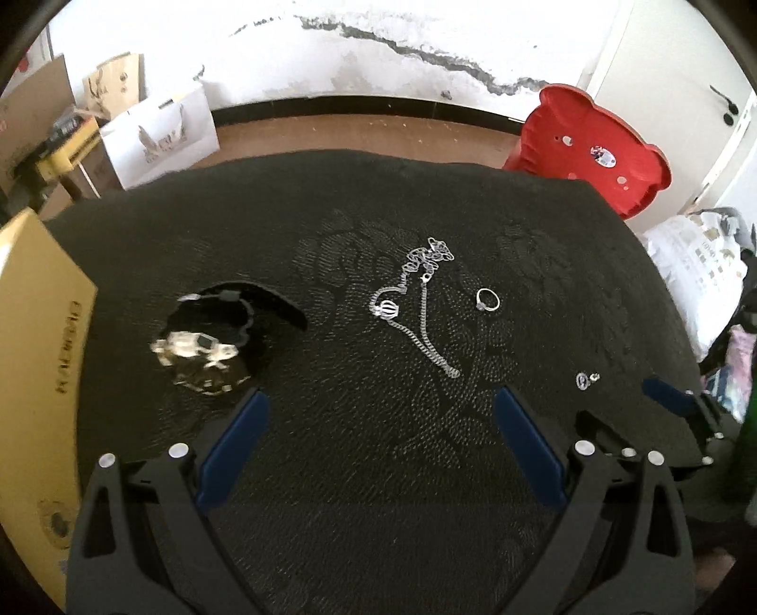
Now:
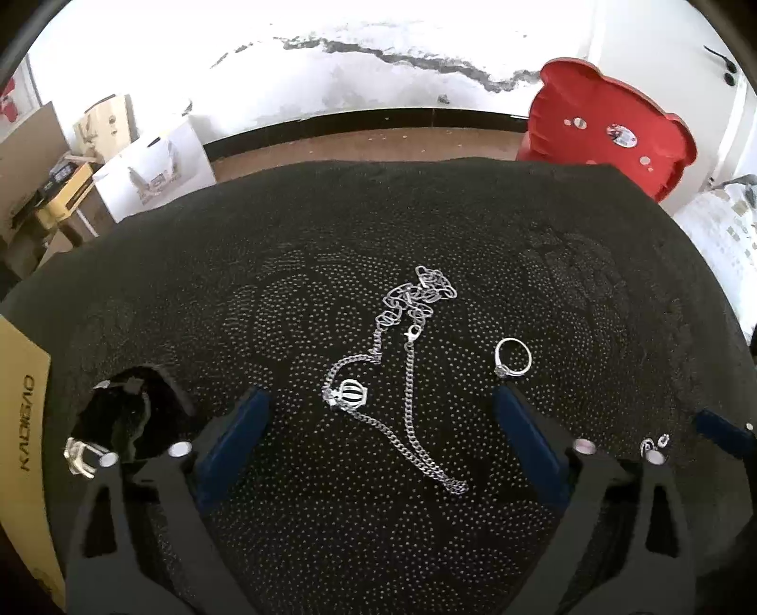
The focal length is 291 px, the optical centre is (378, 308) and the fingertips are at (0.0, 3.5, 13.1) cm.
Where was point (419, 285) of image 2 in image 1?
[430, 249]
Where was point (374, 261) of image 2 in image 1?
[400, 230]
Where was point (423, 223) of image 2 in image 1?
[432, 210]
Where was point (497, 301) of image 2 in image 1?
[479, 266]
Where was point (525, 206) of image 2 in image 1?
[505, 207]
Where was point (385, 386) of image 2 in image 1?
[408, 307]
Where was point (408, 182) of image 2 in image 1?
[423, 179]
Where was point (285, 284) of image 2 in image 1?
[339, 238]
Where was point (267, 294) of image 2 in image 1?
[326, 243]
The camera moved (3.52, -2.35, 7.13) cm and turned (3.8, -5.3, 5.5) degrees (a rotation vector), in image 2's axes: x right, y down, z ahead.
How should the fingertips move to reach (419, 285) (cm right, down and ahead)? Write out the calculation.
Match in image 1: (430, 249)
Lens distortion: small
Without the rotation = (430, 249) rotated by (-3.8, 5.3, -5.5) degrees = (452, 262)
Disparity in x = 452 − 419 = 33 px
Pixels from centre = 452 − 378 = 74 px
Depth = (focal length × move right − pixels from centre × move ahead) / disparity = (291 × 3.52 − 74 × 7.13) / 33 = (1024.32 − 527.62) / 33 = 496.7 / 33 = 15.1 cm
Right of the camera = (x − centre x) × depth / focal length = (419 − 378) × 15.1 / 291 = 2.1 cm
Down from the camera = (y − centre y) × depth / focal length = (285 − 308) × 15.1 / 291 = -1.2 cm
Offset = (right, down, depth) − fingertips = (2.1, -1.2, 15.1) − (0.0, 3.5, 13.1) = (2.1, -4.7, 2.0) cm
Between the fingers? no
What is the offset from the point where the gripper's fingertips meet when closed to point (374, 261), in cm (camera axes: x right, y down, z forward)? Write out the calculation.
Match in image 1: (400, 230)
Lens distortion: small
Without the rotation = (400, 230) rotated by (-3.8, 5.3, -5.5) degrees = (420, 247)
Disparity in x = 420 − 374 = 46 px
Pixels from centre = 420 − 378 = 42 px
Depth = (focal length × move right − pixels from centre × move ahead) / disparity = (291 × 3.52 − 42 × 7.13) / 46 = (1024.32 − 299.46) / 46 = 724.86 / 46 = 15.8 cm
Right of the camera = (x − centre x) × depth / focal length = (374 − 378) × 15.8 / 291 = -0.2 cm
Down from the camera = (y − centre y) × depth / focal length = (261 − 308) × 15.8 / 291 = -2.6 cm
Offset = (right, down, depth) − fingertips = (-0.2, -2.6, 15.8) − (0.0, 3.5, 13.1) = (-0.2, -6.1, 2.7) cm
Between the fingers? no
